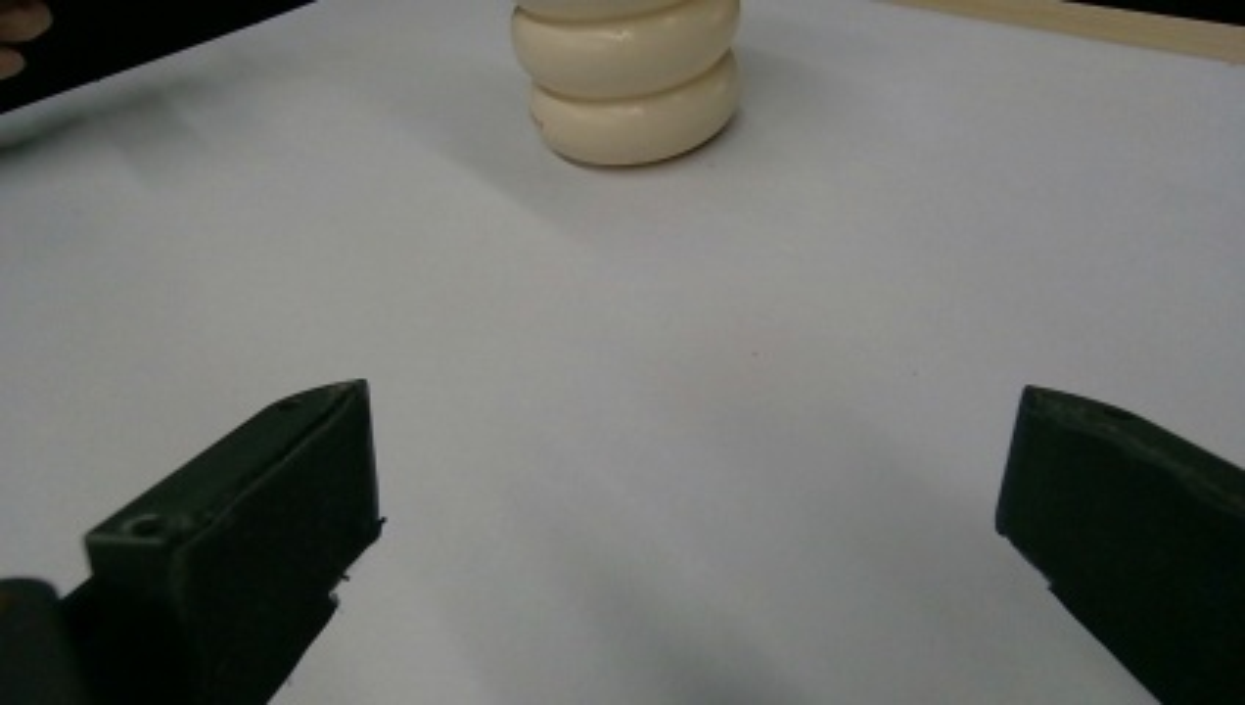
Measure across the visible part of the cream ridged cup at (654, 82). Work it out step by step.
True size ≈ 9.0 cm
Edges: (535, 82), (738, 82)
Size in the image = 738 − 535 = 203 px
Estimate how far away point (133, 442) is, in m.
0.226
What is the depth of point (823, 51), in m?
0.348
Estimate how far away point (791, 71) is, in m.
0.336
